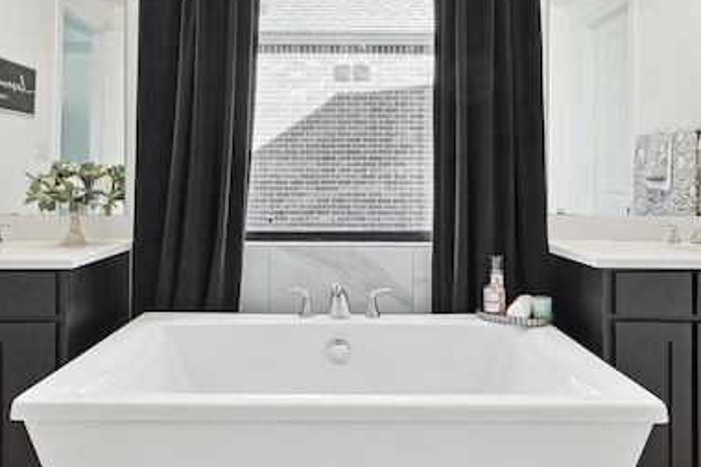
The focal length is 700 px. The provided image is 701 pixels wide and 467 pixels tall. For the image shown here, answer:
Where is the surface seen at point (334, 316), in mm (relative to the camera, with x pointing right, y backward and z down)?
(-58, -2557, 297)

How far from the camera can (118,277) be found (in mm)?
2648

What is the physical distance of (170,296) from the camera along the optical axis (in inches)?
104

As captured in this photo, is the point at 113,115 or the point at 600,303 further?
the point at 113,115

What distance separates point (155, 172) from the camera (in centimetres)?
262

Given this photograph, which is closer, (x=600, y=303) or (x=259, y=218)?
(x=600, y=303)

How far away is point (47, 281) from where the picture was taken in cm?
216

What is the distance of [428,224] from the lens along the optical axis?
2.86 metres

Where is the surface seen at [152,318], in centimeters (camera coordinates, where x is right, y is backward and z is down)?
(-71, -251, 30)

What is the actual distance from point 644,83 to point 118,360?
2.20 m

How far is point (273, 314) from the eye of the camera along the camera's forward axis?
2660mm

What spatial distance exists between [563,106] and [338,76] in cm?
91

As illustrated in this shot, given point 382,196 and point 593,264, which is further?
point 382,196

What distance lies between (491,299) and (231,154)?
3.58 feet

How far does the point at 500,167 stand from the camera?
263cm

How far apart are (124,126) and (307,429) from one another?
1.65 meters

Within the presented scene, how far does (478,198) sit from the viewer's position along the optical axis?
2613mm

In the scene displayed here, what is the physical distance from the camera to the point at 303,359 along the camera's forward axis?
8.25 feet

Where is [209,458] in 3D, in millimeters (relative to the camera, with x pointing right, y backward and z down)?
(-322, -1623, 510)

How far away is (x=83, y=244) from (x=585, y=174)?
1.95 meters

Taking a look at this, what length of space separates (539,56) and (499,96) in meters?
0.22
